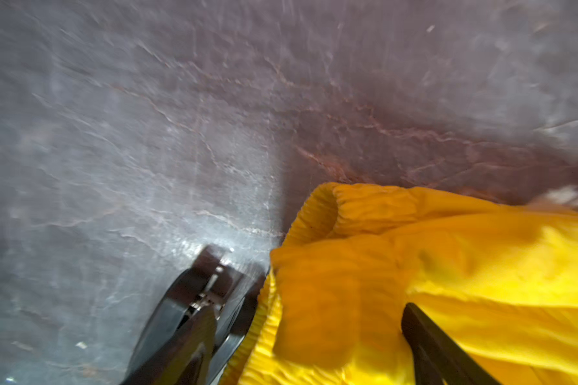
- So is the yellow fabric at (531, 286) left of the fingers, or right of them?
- right
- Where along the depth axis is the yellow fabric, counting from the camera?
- 10.6 cm
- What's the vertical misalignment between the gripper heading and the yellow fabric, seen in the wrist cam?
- 0.2 cm up
